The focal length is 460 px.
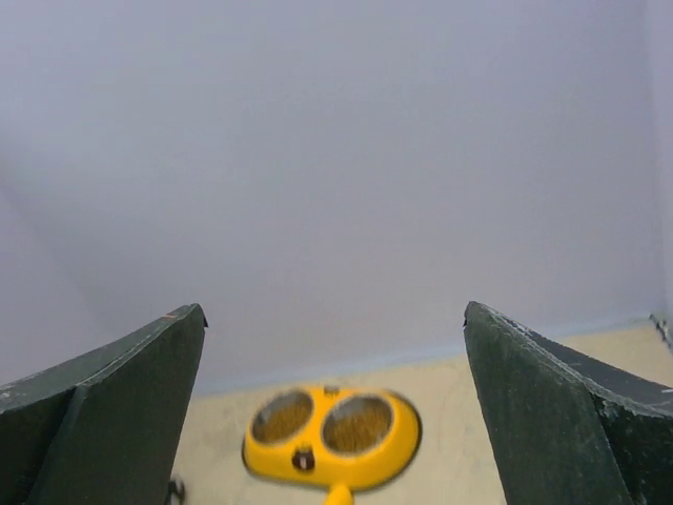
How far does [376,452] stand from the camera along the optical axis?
0.75m

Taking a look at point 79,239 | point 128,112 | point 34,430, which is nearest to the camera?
point 34,430

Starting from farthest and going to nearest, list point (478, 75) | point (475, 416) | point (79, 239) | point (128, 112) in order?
point (79, 239) → point (128, 112) → point (475, 416) → point (478, 75)

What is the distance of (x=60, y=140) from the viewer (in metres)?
0.90

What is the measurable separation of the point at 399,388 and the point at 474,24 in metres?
0.65

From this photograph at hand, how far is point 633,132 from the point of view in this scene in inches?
27.11

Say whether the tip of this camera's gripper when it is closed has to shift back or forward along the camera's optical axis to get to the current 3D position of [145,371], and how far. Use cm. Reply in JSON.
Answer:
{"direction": "back", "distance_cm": 4.5}

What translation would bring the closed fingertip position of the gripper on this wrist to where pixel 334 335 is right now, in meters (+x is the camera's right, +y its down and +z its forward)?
(-0.001, 0.152, 0.849)

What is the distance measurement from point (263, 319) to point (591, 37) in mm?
786

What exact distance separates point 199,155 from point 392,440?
0.62m

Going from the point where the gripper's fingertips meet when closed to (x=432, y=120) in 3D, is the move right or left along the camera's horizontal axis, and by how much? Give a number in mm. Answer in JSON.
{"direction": "right", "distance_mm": 158}

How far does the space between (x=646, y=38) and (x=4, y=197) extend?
1221 mm

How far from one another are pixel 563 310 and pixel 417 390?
1.031ft

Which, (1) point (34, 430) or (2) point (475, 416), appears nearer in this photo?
(1) point (34, 430)

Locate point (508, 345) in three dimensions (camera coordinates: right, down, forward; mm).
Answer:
(42, 23, 111)

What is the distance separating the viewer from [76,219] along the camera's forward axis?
98.7 cm

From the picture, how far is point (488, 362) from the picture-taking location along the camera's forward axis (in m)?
0.12

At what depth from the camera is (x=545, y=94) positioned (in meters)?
0.69

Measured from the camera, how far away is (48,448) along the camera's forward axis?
0.07 meters

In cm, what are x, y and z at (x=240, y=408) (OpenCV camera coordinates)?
(-22.1, 36.0, 104.3)

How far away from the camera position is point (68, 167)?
36.53 inches

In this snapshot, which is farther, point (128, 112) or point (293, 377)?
point (293, 377)

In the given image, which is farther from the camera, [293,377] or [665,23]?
[293,377]

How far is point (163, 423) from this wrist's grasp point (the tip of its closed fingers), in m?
0.06

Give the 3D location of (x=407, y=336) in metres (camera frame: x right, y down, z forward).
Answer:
(0.149, 0.176, 0.959)

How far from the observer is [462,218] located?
31.98 inches

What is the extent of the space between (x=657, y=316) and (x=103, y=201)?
3.592 ft
